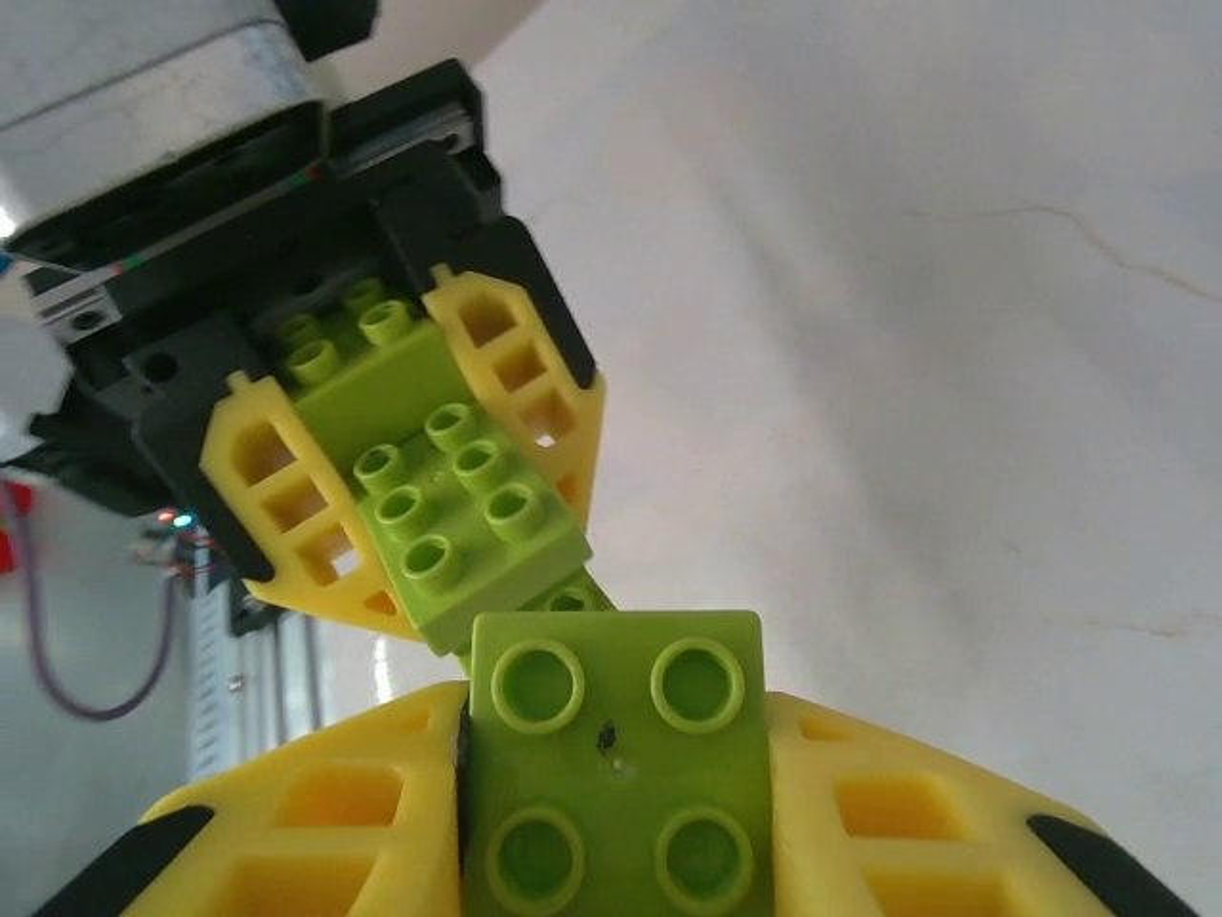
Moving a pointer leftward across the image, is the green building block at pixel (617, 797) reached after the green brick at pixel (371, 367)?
no
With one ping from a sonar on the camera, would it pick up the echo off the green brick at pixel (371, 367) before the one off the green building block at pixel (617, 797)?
no
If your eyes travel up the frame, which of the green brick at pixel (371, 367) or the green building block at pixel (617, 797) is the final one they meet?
the green brick
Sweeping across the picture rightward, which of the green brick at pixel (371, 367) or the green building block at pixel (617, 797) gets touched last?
the green building block
